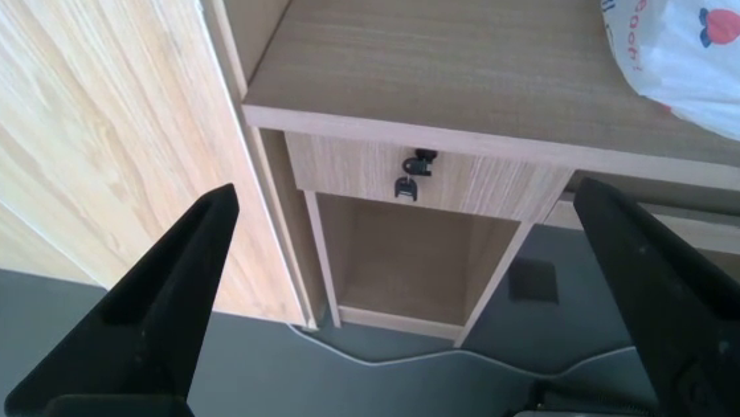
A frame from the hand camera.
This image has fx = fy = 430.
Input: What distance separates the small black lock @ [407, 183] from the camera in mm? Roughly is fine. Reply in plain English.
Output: The camera depth at the small black lock @ [407, 183] is 419 mm.
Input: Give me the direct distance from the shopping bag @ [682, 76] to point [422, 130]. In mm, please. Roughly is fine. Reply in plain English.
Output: Between the shopping bag @ [682, 76] and point [422, 130], the distance is 191 mm.
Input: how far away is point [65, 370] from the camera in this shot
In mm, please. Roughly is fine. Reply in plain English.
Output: The estimated depth of point [65, 370] from the camera is 72 mm.
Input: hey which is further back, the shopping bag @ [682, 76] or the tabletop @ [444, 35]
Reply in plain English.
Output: Of the shopping bag @ [682, 76] and the tabletop @ [444, 35], the camera is farther from the tabletop.
